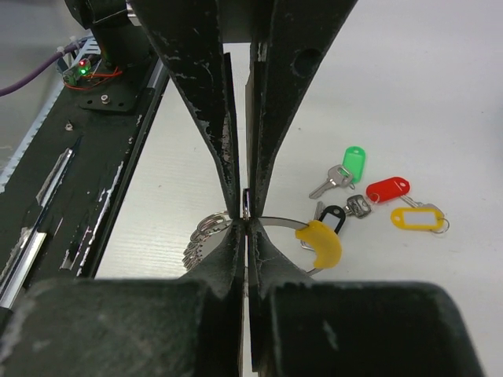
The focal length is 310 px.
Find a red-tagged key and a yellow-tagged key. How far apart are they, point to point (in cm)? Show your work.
Red-tagged key: at (381, 192), depth ≈ 30.9 cm
Yellow-tagged key: at (414, 219), depth ≈ 29.4 cm
Offset across the image ≈ 3.7 cm
Depth offset = 30.9 - 29.4 = 1.5 cm
Distance = √(offset across the image² + depth offset²) = √(3.7² + 1.5²) = 4.0 cm
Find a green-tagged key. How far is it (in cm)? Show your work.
Pixel: (354, 161)
Edge pixels: (342, 161), (363, 166)
Apparent span = √((363 - 342)² + (166 - 161)²) = 22 px
Real span ≈ 2.2 cm
Distance from the camera = focal length × real span / apparent span = 310 × 2.2 / 22 = 31.0 cm
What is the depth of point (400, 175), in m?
0.323
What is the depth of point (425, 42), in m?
0.431
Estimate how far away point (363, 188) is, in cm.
31.6
